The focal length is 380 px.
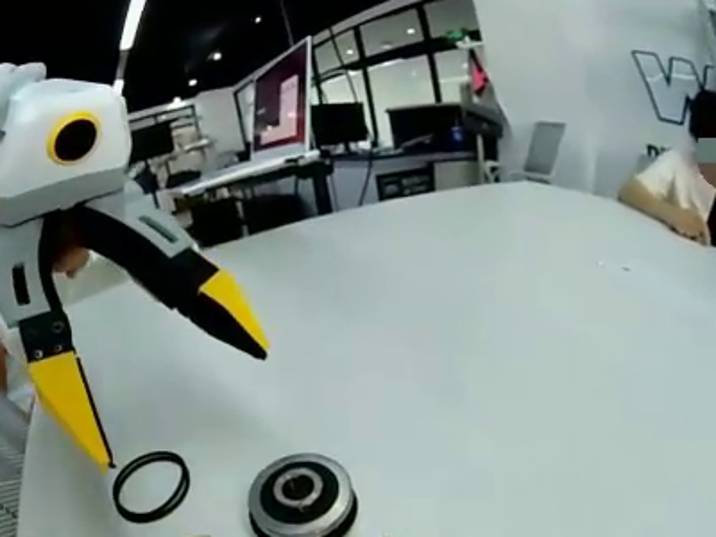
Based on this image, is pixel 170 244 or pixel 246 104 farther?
pixel 246 104

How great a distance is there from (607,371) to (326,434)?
19.2 centimetres

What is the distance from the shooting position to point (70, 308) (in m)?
0.41

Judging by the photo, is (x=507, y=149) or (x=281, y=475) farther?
(x=507, y=149)

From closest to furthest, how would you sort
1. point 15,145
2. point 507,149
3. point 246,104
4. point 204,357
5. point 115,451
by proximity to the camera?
point 15,145 → point 115,451 → point 204,357 → point 507,149 → point 246,104

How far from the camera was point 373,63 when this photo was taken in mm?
3623

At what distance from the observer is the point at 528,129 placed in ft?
7.04

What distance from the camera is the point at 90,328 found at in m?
0.34

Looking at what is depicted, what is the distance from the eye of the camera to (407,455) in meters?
0.16

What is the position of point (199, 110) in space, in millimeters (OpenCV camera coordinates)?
(-1880, -2125, 4260)

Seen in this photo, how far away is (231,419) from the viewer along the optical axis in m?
0.19

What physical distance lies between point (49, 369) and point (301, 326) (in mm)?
201

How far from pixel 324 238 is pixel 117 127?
398mm

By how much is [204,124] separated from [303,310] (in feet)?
15.77

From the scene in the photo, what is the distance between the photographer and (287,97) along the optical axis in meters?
0.71

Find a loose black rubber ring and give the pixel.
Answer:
(151, 484)

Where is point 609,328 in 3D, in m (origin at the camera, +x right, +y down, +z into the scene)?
(0.209, 0.035, 0.261)

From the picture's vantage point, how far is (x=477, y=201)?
2.437ft
